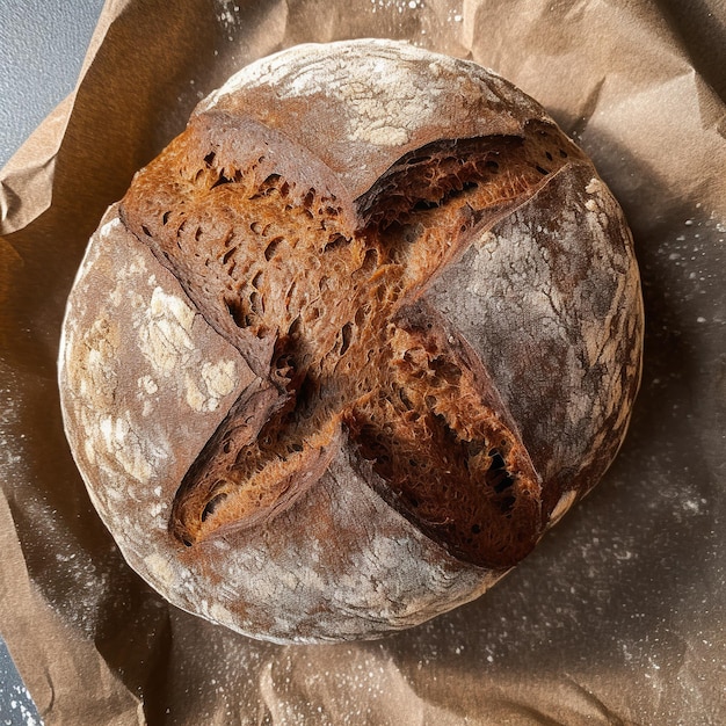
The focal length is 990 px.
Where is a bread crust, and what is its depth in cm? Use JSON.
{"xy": [449, 310], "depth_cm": 35.3}
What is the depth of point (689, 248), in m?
0.421
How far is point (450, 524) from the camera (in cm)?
36.5
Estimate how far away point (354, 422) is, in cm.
35.6
